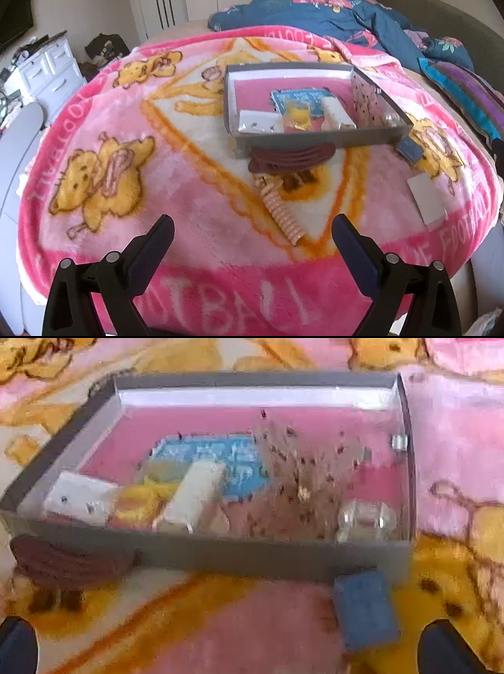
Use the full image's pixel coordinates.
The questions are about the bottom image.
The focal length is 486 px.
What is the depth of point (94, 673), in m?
0.265
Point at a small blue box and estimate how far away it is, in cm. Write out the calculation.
Pixel: (364, 608)
Edge pixels: (336, 617), (392, 603)
Apparent size = √((392 − 336)² + (617 − 603)²) = 58 px
True size ≈ 3.1 cm
Distance from the camera = focal length × true size / apparent size = 486 × 3.1 / 58 = 26.0 cm
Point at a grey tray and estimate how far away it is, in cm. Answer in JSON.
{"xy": [200, 559], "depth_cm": 31.2}
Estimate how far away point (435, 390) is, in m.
0.440
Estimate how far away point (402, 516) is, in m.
0.321
